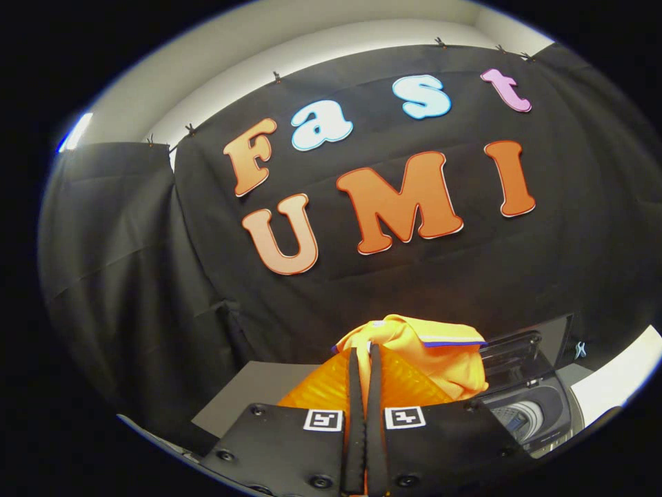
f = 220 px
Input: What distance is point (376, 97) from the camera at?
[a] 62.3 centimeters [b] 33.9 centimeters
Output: a
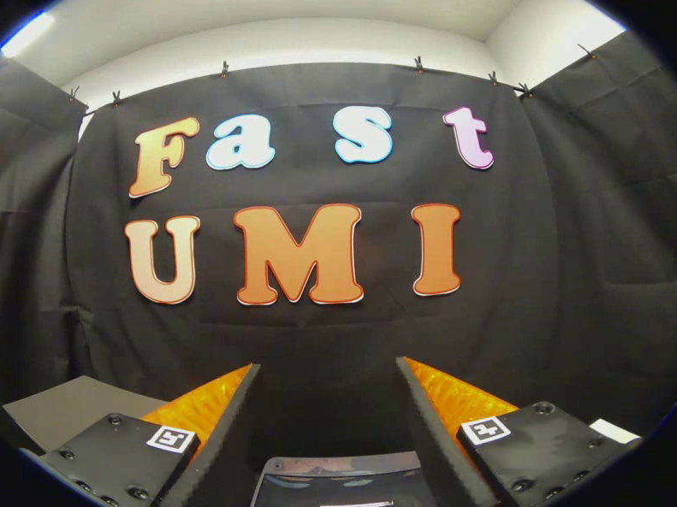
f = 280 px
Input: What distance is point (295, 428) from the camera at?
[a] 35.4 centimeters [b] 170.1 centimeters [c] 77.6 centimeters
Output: c
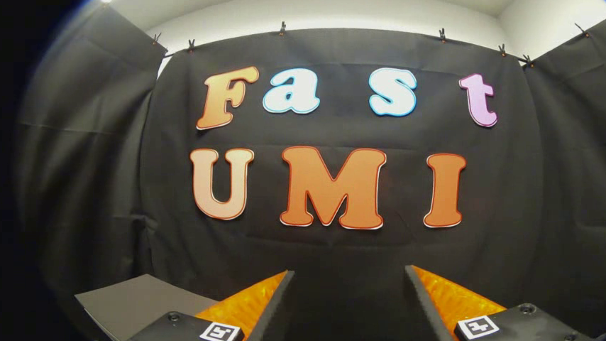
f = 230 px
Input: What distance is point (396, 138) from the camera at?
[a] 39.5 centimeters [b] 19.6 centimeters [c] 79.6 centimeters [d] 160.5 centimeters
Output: c
